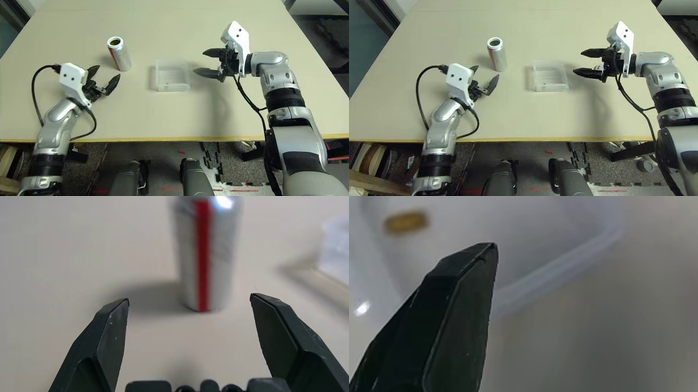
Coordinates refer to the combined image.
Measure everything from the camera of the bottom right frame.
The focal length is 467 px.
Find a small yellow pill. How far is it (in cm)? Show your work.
Position in the image: (406, 221)
Opposite edges: (384, 227), (428, 217)
Apparent size = sqrt((428 - 384)^2 + (227 - 217)^2) = 45 px
True size ≈ 2.2 cm
Distance from the camera = focal length * true size / apparent size = 467 * 2.2 / 45 = 22.8 cm
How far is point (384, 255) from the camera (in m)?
0.220
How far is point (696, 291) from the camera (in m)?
0.204
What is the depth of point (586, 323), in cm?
19.7
